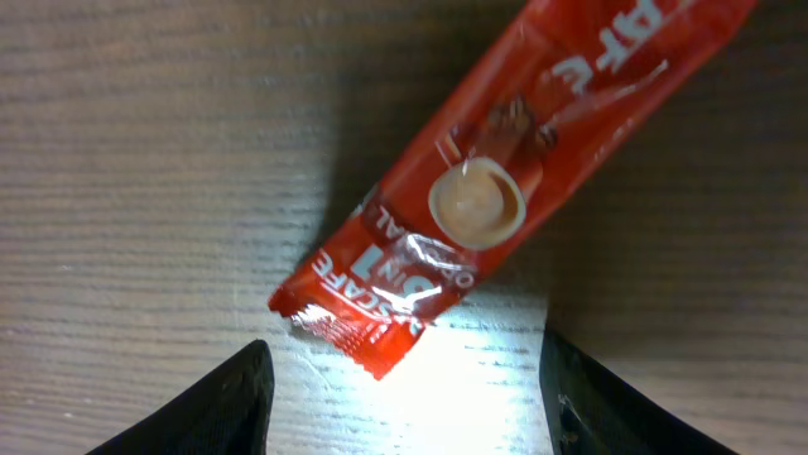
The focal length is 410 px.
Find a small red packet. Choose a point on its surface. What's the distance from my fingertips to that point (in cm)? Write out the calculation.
Where the fingertips would meet: at (399, 376), depth ≈ 9.5 cm
Small red packet: at (590, 58), depth ≈ 6.6 cm
Ahead = object depth - fingertip depth = 6.6 - 9.5 = -2.9 cm
Right of the fingertips ≈ 3.1 cm
Down from the fingertips ≈ -6.2 cm
Distance = sqrt(ahead^2 + right^2 + down^2) = sqrt((-2.9)^2 + 3.1^2 + (-6.2)^2) = 7.5 cm
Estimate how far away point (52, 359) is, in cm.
12.6
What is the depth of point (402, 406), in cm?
10.8
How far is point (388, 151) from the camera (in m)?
0.09
